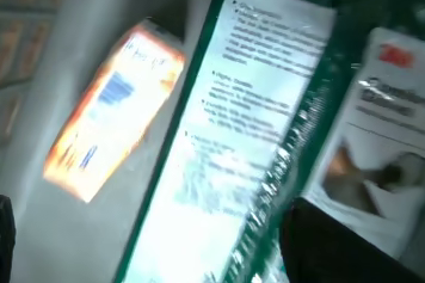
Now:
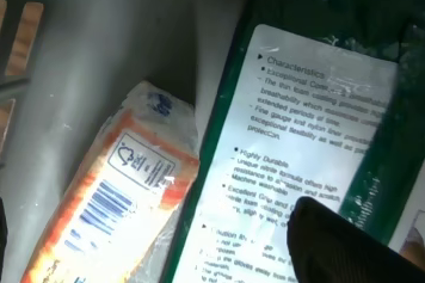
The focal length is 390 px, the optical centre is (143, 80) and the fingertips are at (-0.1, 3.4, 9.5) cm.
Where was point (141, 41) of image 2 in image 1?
out of view
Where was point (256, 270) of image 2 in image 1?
[224, 171]
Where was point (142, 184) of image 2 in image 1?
[144, 71]
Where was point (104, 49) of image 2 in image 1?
out of view
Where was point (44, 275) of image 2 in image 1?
[68, 143]
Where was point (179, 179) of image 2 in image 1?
[171, 71]
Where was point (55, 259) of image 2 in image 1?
[77, 131]
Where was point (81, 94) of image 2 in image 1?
[96, 27]
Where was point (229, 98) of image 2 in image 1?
[211, 31]
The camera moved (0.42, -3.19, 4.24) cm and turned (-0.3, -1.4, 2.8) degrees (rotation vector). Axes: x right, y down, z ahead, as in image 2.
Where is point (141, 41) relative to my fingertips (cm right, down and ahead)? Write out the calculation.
Same point in image 1: out of view, so can't triangulate
Depth: about 14.7 cm
Right of the camera = (x - centre x) * depth / focal length = (141 - 143) * 14.7 / 390 = -0.1 cm
Down from the camera = (y - centre y) * depth / focal length = (41 - 80) * 14.7 / 390 = -1.5 cm
From the fingertips = (right, down, depth) - fingertips = (-0.1, -1.5, 14.7) - (-0.1, 3.4, 9.5) = (0.0, -4.9, 5.2) cm
Between the fingers? no
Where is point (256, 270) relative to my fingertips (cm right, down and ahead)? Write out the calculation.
Same point in image 1: (224, 171)
Lens distortion: small
With the camera's turn undone = (224, 171) rotated by (0.3, 1.4, -2.8) degrees = (238, 165)
Shift in y = 165 - 270 = -105 px
Pixels from centre = 165 - 80 = 85 px
Depth = (focal length * move down - pixels from centre * move ahead) / shift = (390 * (-3.19) - 85 * 4.24) / (-105) = (-1244.1 - 360.4) / (-105) = -1604.5 / (-105) = 15.3 cm
Right of the camera = (x - centre x) * depth / focal length = (256 - 143) * 15.3 / 390 = 4.4 cm
Down from the camera = (y - centre y) * depth / focal length = (270 - 80) * 15.3 / 390 = 7.5 cm
From the fingertips = (right, down, depth) - fingertips = (4.4, 7.5, 15.3) - (-0.1, 3.4, 9.5) = (4.5, 4.1, 5.8) cm
Between the fingers? no
